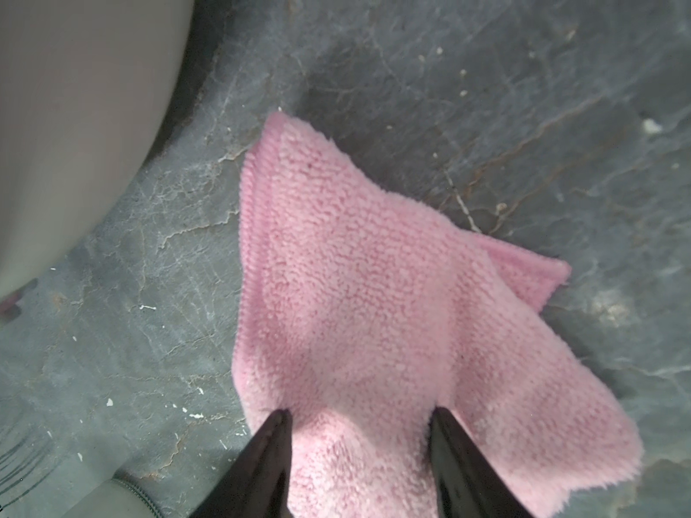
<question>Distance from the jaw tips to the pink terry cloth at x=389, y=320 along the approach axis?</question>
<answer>Still 1.4 cm.</answer>
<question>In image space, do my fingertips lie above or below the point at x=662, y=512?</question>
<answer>In the 2D image, the fingertips are above the point at x=662, y=512.</answer>
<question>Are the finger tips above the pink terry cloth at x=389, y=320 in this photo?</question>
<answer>No.</answer>
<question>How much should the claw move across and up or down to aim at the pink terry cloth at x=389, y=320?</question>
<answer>0.9 cm right and 2.8 cm up to line up with the pink terry cloth at x=389, y=320.</answer>
